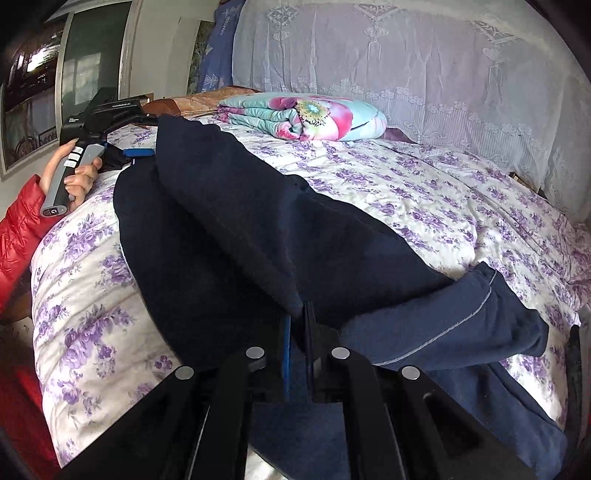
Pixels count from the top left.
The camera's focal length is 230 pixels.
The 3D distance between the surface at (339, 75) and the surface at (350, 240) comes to 883mm.
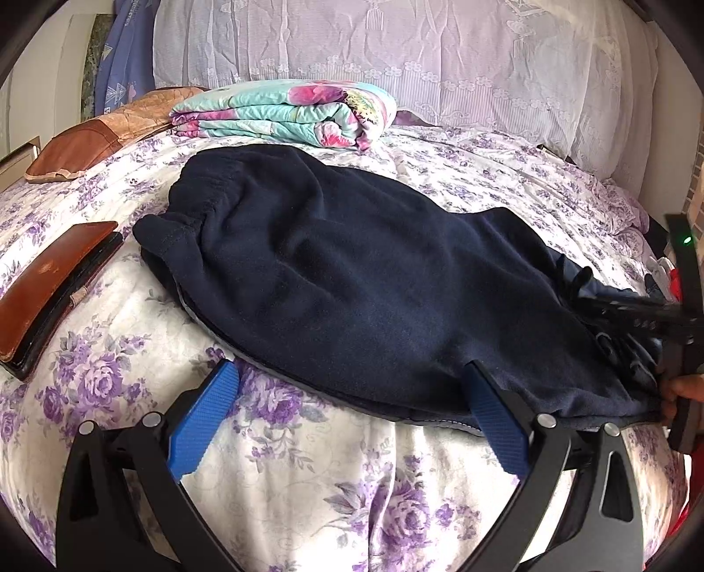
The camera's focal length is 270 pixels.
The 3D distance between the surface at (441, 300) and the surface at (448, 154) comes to 588mm.
